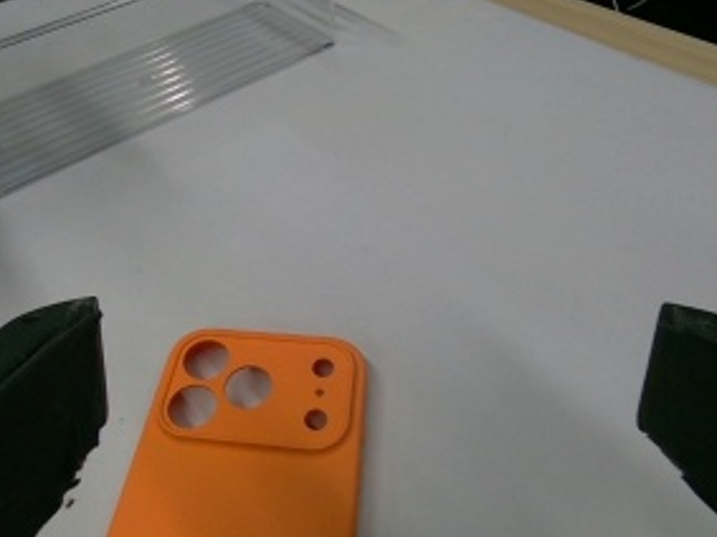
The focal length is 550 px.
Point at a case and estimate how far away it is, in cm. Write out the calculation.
Pixel: (236, 474)
Edge pixels: (138, 451), (360, 466)
Size in pixels = sqrt((360 - 138)^2 + (466 - 451)^2) = 223 px
Physical size: about 7.4 cm
Distance from the camera = focal length * physical size / size in pixels = 550 * 7.4 / 223 = 18.3 cm
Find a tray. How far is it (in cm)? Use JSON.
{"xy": [110, 72], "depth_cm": 31.9}
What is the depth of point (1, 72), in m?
0.263
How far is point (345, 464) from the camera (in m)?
0.176
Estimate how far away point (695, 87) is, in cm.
32.5
